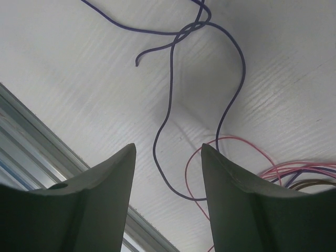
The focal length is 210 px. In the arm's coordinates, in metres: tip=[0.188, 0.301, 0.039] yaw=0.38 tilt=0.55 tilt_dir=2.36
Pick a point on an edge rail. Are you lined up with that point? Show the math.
Edge rail: pixel (31, 141)
Where the gripper would land: (175, 136)
Offset right in the image ≈ -0.167 m
Offset up in the image ≈ -0.026 m
Image right, in the arm's axes = (cos(yaw), sin(yaw)) = (cos(0.38), sin(0.38)) = (0.929, 0.371)
Image up, in the arm's axes = (-sin(yaw), cos(yaw)) = (-0.371, 0.929)
Move = offset right · image right + offset up · image up = -0.167 · (0.929, 0.371) + (-0.026) · (-0.371, 0.929) = (-0.145, -0.086) m
Goal = tip + move = (0.188, 0.301) + (-0.145, -0.086) = (0.043, 0.215) m
Distance to move = √((-0.145)² + (-0.086)²) = 0.169 m
Lined up (within 0.02 m)? 0.169 ≥ 0.02, so no
